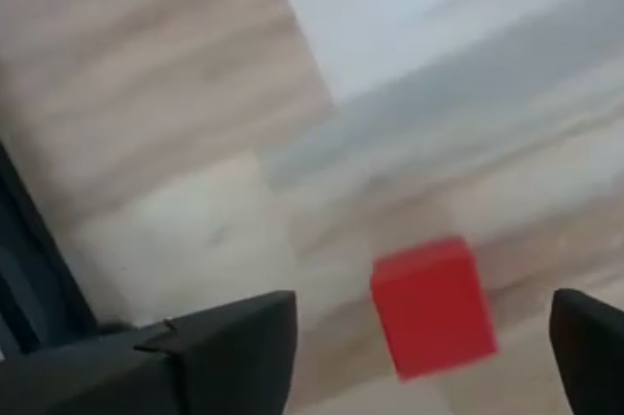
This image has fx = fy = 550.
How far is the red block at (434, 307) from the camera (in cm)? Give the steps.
True size ≈ 3.0 cm
Opposite edges: (384, 322), (482, 293)
Size in pixels = sqrt((482 - 384)^2 + (322 - 293)^2) = 102 px
Depth = focal length * true size / size in pixels = 550 * 3.0 / 102 = 16.2 cm
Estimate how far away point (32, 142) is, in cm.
17.4
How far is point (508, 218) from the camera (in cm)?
17.5
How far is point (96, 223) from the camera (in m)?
0.178
